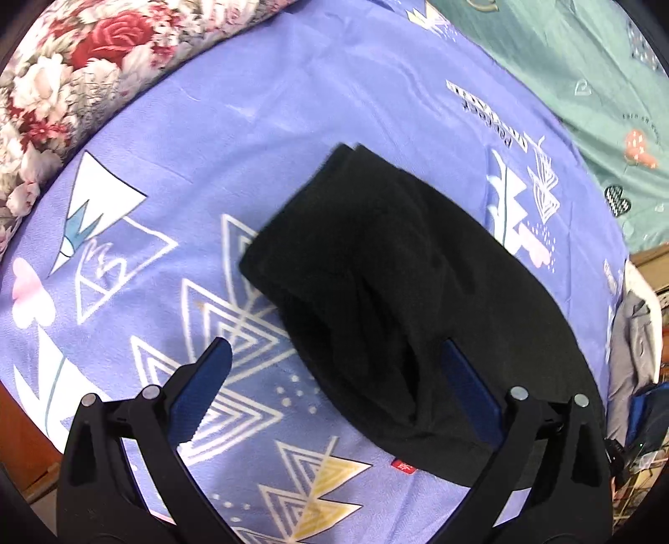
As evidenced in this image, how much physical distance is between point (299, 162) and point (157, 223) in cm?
11.9

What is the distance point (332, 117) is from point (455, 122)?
169 mm

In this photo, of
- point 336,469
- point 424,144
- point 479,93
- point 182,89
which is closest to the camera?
point 336,469

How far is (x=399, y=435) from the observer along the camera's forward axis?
0.13 m

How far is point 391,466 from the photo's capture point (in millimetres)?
143

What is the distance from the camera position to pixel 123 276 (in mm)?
128

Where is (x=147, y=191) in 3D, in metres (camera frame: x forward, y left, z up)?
(0.150, 0.140, 0.056)

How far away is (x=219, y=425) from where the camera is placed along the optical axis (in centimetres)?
12.2

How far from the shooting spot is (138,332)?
122 millimetres

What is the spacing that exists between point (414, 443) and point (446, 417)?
0.099ft

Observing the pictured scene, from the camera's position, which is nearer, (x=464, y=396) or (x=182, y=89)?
(x=464, y=396)

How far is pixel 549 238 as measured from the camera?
11.46 inches

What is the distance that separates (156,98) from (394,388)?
11.79 inches

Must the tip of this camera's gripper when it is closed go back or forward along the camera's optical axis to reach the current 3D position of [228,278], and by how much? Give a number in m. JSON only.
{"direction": "forward", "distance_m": 0.025}

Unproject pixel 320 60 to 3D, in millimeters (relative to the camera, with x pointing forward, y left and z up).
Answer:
(228, 16, 239)

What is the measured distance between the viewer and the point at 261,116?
0.20m

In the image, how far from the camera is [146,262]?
137 mm

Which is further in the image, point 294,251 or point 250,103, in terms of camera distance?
point 250,103

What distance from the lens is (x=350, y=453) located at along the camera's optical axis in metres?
0.14

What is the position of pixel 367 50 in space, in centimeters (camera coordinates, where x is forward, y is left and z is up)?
(25.1, -4.6, 28.8)

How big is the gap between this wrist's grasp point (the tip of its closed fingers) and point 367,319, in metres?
0.02

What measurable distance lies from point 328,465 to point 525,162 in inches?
17.85

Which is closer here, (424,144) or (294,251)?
(294,251)

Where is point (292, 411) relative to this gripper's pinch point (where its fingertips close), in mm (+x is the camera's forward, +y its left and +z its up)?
(10, 25, -56)

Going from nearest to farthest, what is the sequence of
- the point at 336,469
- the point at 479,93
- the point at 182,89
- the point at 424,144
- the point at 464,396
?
the point at 464,396, the point at 336,469, the point at 182,89, the point at 424,144, the point at 479,93

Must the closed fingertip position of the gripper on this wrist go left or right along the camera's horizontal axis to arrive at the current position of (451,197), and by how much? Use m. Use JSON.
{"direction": "right", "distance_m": 0.120}

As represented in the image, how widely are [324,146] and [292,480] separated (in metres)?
0.26
